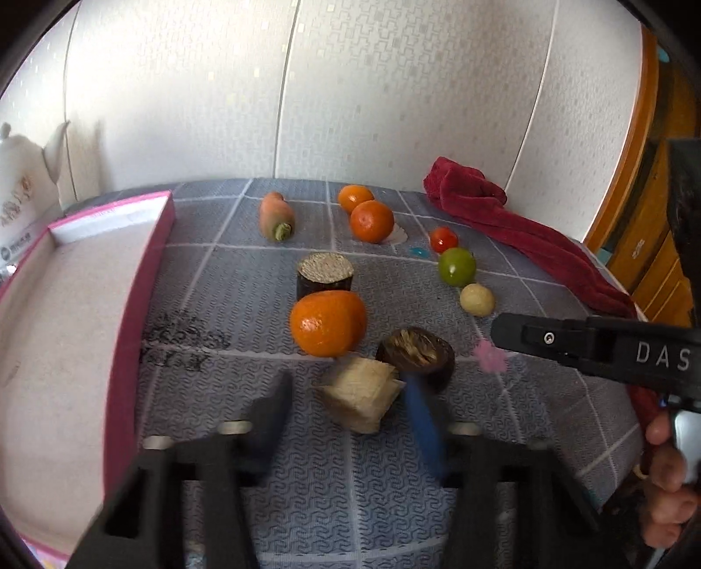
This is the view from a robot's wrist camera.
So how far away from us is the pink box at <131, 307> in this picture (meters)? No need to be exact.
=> 0.11
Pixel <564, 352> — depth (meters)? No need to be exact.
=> 0.08
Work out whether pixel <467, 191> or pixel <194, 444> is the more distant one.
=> pixel <467, 191>
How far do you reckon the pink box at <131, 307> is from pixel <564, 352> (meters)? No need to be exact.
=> 0.21
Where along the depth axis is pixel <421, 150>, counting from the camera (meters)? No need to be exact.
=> 0.34
